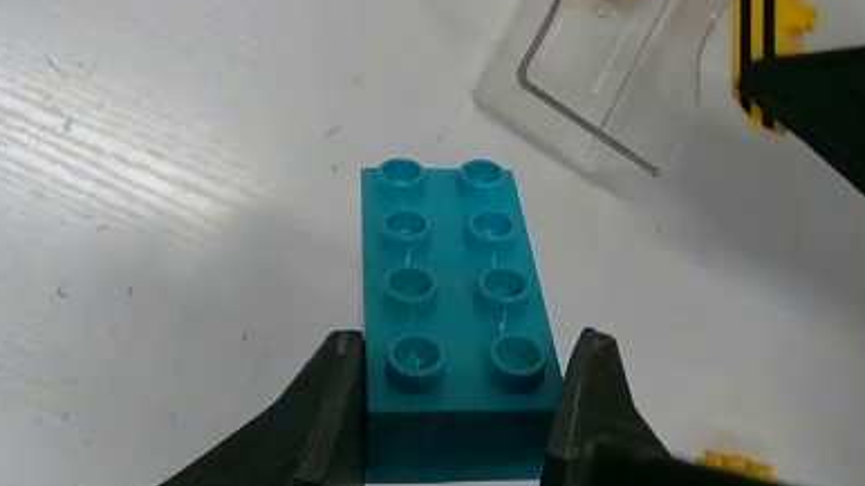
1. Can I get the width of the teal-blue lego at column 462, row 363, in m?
0.030 m.
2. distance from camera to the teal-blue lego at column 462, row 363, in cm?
13.8 cm.
